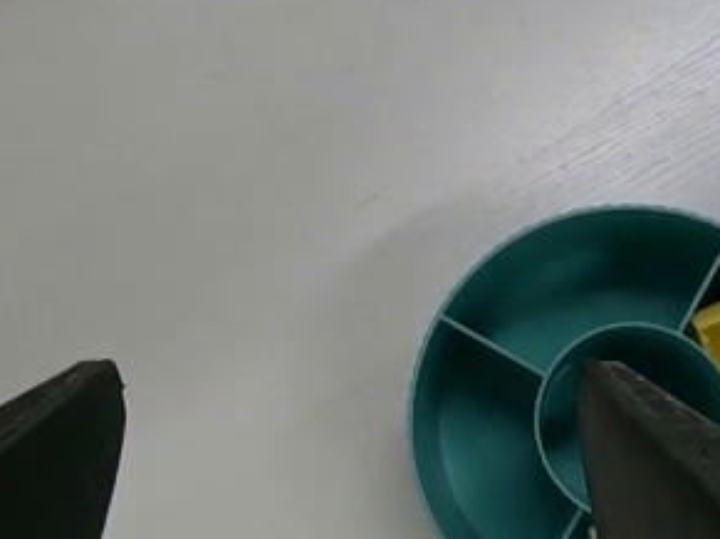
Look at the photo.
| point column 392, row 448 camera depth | 42.5 centimeters |
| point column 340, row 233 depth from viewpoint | 44.5 centimeters |
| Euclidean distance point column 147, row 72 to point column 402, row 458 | 22.4 centimeters |
